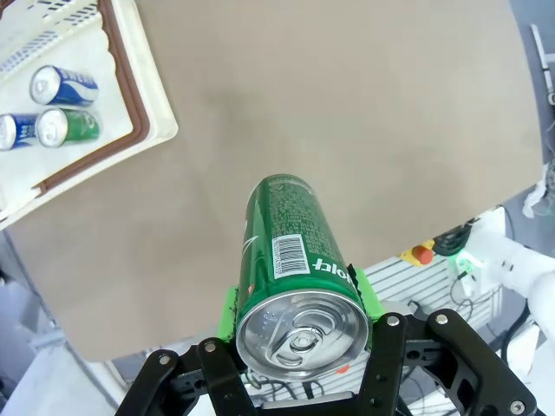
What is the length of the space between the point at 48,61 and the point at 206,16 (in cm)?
28.9

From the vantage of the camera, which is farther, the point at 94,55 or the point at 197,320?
the point at 197,320

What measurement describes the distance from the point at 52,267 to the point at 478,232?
100.4cm

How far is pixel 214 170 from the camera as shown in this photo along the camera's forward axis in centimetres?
48.9

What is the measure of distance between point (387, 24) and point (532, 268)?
0.604 m

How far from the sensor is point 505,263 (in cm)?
62.4

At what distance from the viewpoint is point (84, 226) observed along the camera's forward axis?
0.470m

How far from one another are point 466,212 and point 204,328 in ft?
1.943

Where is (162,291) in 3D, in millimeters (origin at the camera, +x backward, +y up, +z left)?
(-525, -126, 217)

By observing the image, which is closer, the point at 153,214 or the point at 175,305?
the point at 153,214

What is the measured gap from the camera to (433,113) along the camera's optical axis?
0.530 metres

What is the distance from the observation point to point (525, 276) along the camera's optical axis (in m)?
0.558

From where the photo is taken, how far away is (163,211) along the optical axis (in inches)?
19.30

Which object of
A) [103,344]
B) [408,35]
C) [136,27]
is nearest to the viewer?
[136,27]

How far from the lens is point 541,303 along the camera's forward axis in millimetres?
460

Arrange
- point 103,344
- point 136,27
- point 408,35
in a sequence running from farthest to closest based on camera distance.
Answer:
point 103,344
point 408,35
point 136,27

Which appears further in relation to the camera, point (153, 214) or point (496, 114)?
point (496, 114)

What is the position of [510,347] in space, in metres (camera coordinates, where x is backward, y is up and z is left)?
(-0.836, -0.442, -0.800)

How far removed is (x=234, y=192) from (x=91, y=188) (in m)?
0.247

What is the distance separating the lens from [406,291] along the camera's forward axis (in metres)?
0.792

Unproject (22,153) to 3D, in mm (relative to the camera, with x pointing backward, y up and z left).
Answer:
(-410, 121, 462)

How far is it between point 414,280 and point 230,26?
0.735m

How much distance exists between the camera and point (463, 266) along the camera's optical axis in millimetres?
764
